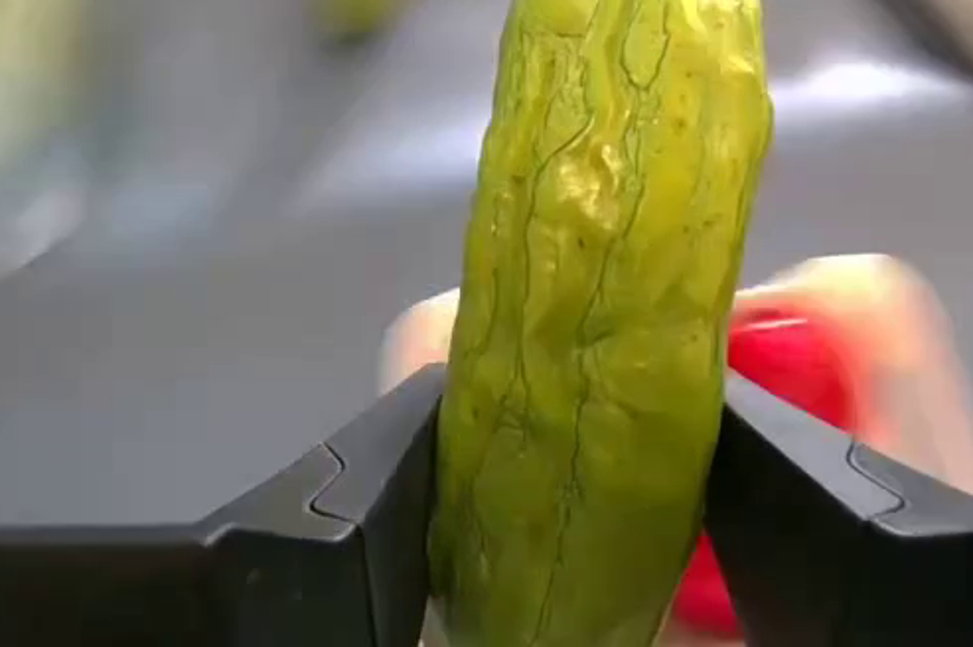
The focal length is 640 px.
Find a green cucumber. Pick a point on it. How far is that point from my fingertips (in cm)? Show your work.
Where the fingertips would meet: at (584, 402), depth ≈ 10.9 cm
Green cucumber: at (604, 275), depth ≈ 7.2 cm
Forward = object depth − fingertip depth = 7.2 − 10.9 = -3.7 cm
Right of the fingertips ≈ -0.1 cm
Down from the fingertips ≈ -2.1 cm
Distance = √(forward² + right² + down²) = √((-3.7)² + (-0.1)² + (-2.1)²) = 4.3 cm
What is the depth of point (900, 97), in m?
0.399
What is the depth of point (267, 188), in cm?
34.3
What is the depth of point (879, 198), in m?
0.369
